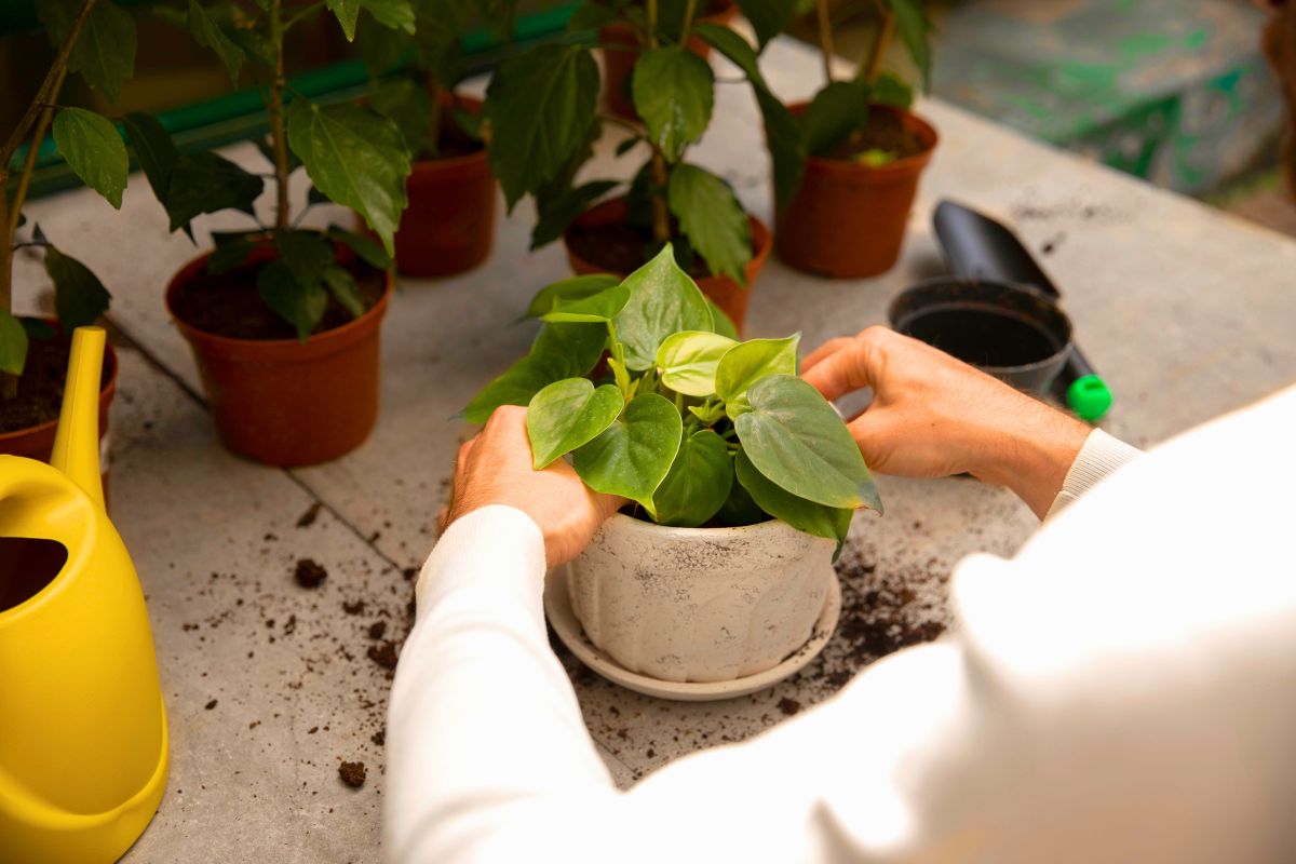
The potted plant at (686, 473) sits 965 mm from the camera.
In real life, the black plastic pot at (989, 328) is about 127 mm long.
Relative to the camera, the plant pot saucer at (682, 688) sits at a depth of 1047 mm.
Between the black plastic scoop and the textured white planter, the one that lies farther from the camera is the black plastic scoop.
